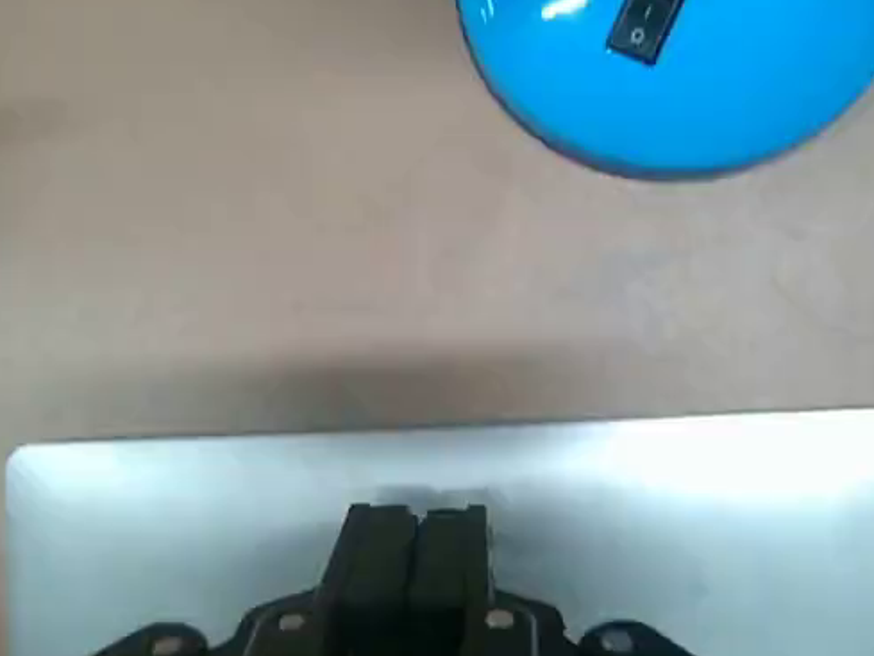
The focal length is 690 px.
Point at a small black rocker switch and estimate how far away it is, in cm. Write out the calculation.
Location: (640, 18)
Opposite edges: (622, 7), (671, 30)
Apparent size = √((671 − 622)² + (30 − 7)²) = 54 px
Actual size ≈ 1.4 cm
Depth = focal length × actual size / apparent size = 690 × 1.4 / 54 = 17.9 cm
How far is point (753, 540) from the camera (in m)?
0.203
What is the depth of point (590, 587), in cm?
20.8
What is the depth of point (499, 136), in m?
0.222
